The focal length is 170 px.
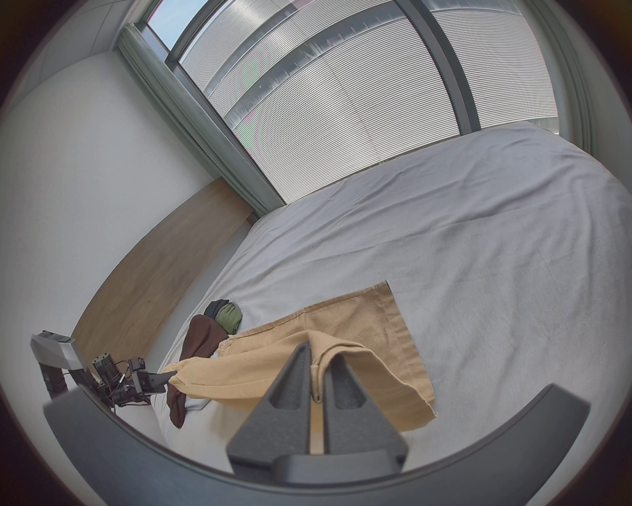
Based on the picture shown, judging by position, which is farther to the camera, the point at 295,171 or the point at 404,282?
the point at 295,171

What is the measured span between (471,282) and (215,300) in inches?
35.84

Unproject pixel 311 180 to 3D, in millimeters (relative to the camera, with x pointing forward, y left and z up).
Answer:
(1173, 32, 522)

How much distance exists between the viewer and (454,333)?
0.194 m

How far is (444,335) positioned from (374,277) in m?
0.182

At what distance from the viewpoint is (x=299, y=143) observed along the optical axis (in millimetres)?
1010

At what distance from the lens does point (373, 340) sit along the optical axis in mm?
260

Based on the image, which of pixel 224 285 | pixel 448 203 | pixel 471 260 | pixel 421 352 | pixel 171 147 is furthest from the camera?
pixel 171 147

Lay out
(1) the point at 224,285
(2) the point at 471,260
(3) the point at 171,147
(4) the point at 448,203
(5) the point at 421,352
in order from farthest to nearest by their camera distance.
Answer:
(3) the point at 171,147 > (1) the point at 224,285 > (4) the point at 448,203 > (2) the point at 471,260 > (5) the point at 421,352

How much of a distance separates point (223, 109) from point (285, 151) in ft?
1.987

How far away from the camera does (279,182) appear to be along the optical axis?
1245 millimetres

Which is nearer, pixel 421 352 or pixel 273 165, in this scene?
pixel 421 352

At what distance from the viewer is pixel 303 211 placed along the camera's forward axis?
36.07 inches

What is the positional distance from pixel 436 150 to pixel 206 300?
1.354 meters

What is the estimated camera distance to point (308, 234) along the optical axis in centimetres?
67.8

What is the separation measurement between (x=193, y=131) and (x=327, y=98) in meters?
0.952

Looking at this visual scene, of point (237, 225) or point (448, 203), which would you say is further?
point (237, 225)

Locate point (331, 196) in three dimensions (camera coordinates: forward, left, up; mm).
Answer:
(862, -85, 294)

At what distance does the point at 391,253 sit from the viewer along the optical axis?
376 millimetres

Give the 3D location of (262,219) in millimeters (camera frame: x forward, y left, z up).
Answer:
(1287, 414, 258)

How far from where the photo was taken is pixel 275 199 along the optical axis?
126.8cm

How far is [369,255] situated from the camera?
0.412 metres

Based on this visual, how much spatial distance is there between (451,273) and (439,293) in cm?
4.6
